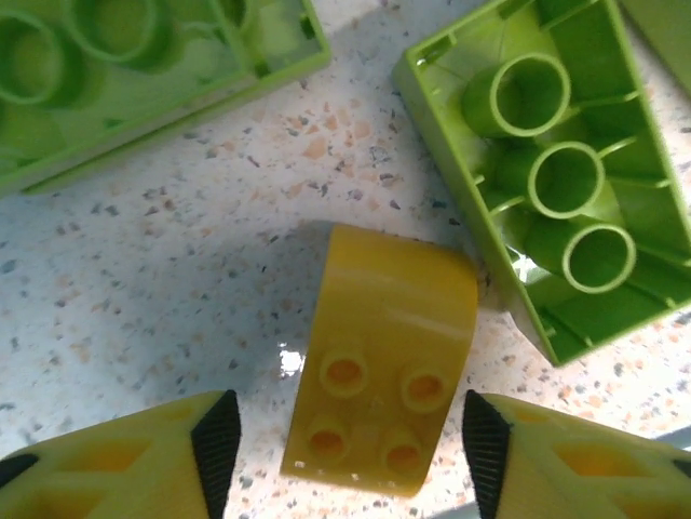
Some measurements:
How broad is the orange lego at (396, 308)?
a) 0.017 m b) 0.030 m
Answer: b) 0.030 m
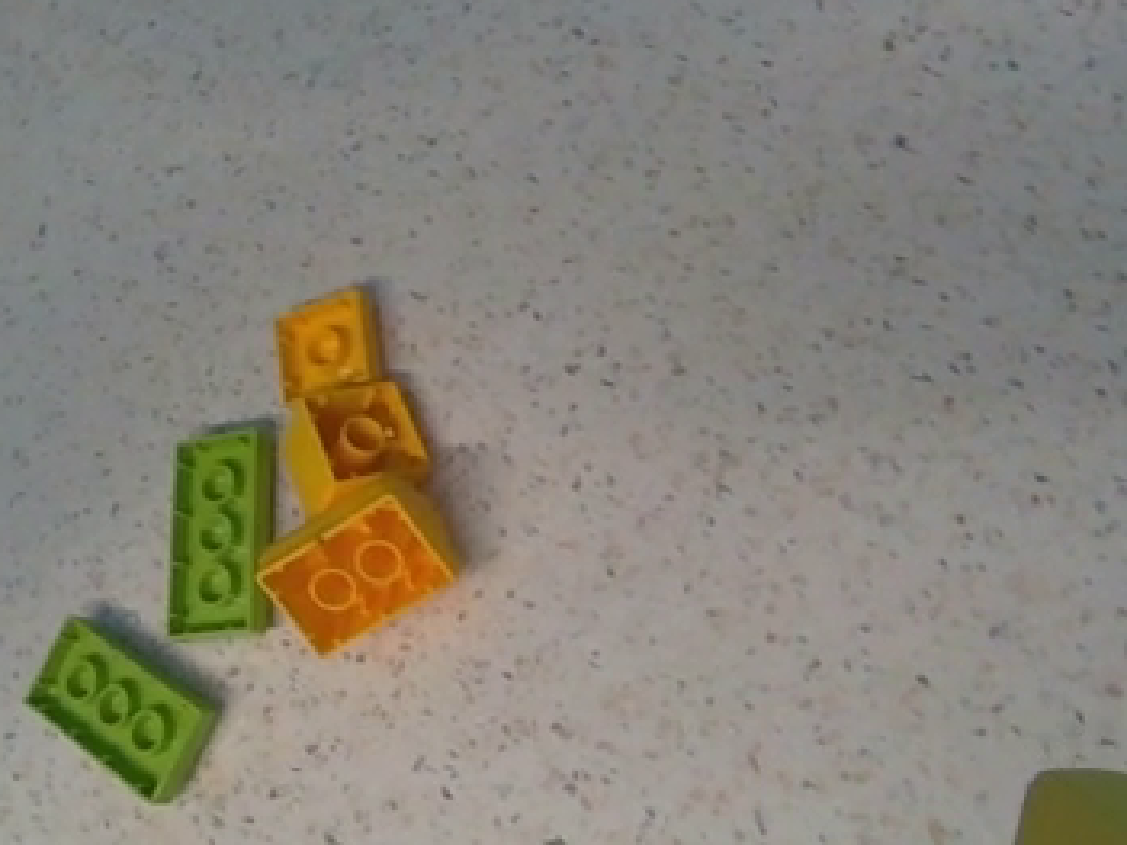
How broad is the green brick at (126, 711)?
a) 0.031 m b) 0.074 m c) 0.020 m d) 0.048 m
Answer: a) 0.031 m
